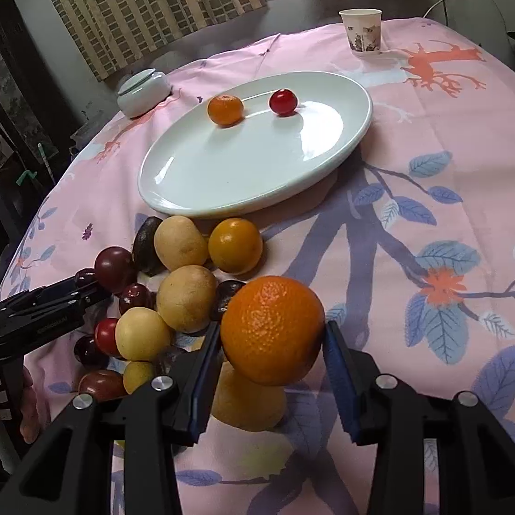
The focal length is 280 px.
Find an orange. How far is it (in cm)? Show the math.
Location: (272, 325)
Edge pixels: (263, 385), (280, 277)
Span in pixels = √((280 − 263)² + (385 − 277)²) = 109 px
Real span ≈ 4.3 cm
Distance = focal length × real span ÷ span in pixels = 280 × 4.3 ÷ 109 = 11.0 cm
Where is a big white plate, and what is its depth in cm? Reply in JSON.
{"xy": [203, 168], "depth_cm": 28.5}
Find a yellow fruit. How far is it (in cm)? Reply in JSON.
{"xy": [249, 406], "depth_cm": 11.3}
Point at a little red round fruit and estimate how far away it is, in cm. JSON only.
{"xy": [107, 327], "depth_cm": 17.2}
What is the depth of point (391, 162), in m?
0.21
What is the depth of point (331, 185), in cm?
21.9
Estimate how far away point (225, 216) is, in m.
0.20
